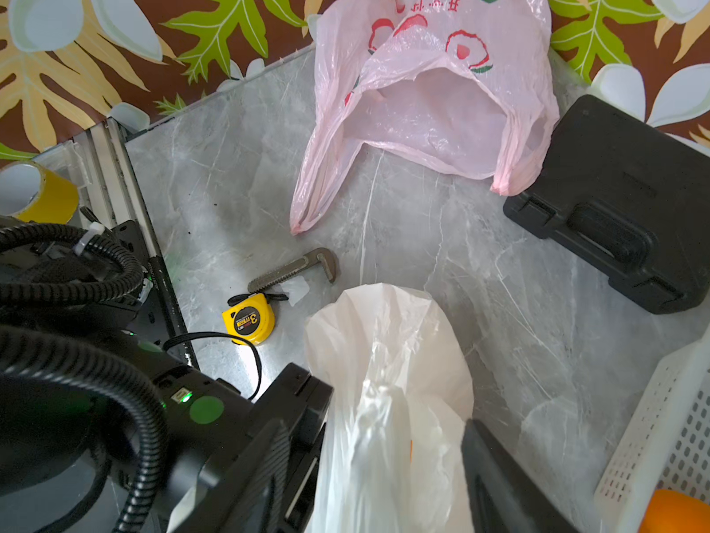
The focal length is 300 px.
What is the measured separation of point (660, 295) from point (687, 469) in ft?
0.59

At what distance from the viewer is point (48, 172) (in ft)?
1.54

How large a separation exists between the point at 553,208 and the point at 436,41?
235 mm

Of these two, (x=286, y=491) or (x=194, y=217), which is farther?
(x=194, y=217)

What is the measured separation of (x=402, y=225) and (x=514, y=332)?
202 millimetres

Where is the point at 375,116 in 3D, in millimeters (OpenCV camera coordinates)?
(33, -222, 474)

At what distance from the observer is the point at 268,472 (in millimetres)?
72

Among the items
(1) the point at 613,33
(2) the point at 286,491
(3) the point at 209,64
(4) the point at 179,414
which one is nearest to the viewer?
(2) the point at 286,491

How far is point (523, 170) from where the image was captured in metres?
0.28

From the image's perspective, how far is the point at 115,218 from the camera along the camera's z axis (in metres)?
0.50

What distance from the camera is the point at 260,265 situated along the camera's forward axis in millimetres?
443

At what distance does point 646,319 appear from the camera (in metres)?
0.36

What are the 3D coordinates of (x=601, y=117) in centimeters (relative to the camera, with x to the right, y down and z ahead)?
(32.8, -18.5, 37.7)

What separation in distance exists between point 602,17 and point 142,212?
76.4 cm

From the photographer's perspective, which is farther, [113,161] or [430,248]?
[113,161]

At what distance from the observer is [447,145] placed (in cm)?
45.4

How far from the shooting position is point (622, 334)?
0.36 metres

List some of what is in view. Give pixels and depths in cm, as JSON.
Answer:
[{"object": "yellow tape measure", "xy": [249, 323], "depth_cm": 39.4}]
